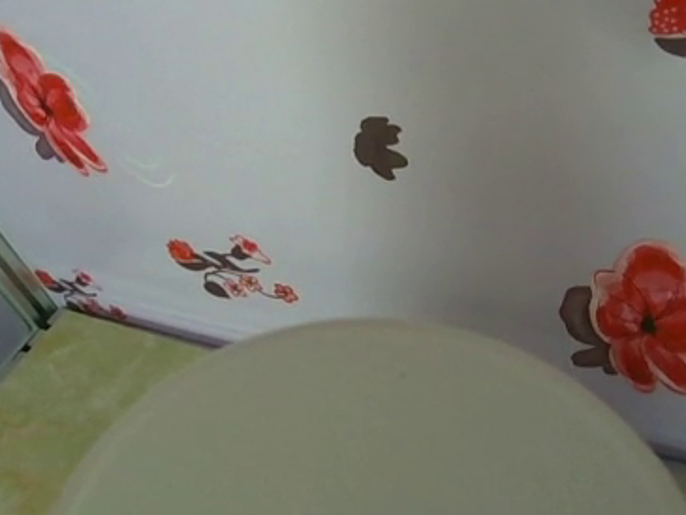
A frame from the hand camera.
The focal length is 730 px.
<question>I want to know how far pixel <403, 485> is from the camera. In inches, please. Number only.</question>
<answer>2.6</answer>
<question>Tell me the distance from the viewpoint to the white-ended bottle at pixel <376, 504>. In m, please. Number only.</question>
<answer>0.064</answer>
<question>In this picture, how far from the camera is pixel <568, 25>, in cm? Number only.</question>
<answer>30.0</answer>
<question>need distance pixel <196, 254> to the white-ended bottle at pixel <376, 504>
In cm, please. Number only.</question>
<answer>51.8</answer>
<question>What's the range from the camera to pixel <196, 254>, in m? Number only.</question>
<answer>0.568</answer>
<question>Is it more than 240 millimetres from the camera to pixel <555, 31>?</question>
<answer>Yes</answer>
